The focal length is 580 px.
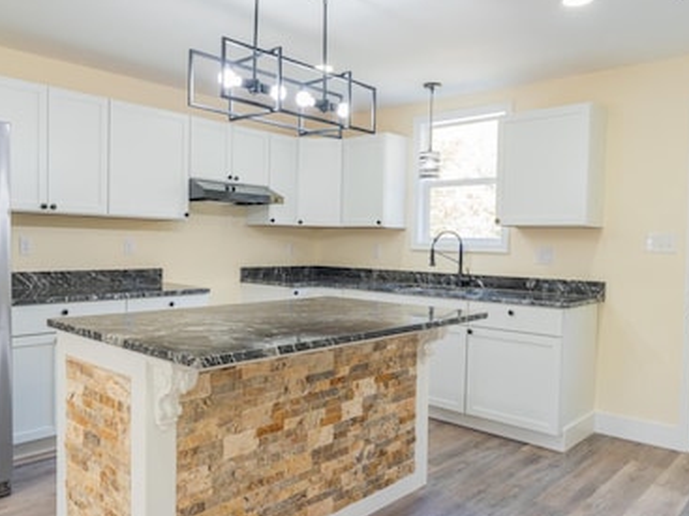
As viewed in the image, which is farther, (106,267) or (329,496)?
(106,267)

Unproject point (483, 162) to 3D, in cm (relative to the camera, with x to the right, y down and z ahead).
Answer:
(107, -74, 461)

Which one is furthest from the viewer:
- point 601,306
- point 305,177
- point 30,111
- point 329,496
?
point 305,177

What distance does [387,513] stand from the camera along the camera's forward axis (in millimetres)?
2701

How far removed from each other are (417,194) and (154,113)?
2.19 m

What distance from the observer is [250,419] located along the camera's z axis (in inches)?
83.6

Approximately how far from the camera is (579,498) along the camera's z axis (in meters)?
2.95

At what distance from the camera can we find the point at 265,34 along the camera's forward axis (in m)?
3.28

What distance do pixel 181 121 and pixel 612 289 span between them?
10.4 ft

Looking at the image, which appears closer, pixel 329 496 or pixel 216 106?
pixel 329 496

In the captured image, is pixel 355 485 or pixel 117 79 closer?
pixel 355 485

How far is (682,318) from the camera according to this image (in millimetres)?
3673

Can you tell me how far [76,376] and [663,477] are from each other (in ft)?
10.0

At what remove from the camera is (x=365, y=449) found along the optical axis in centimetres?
263

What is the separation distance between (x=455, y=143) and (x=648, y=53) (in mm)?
1533

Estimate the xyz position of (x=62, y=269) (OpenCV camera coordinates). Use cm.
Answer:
(-188, 8, 383)

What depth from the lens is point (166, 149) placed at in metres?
4.05

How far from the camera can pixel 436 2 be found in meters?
2.85

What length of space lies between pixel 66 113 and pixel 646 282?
3.78 metres

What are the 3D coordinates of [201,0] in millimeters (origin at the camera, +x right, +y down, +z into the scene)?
(-687, -1230, 2804)

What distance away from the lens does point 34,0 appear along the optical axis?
282 centimetres

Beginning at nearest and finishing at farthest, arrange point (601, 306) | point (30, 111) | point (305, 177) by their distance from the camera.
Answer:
point (30, 111) → point (601, 306) → point (305, 177)

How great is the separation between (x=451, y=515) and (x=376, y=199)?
8.87 ft
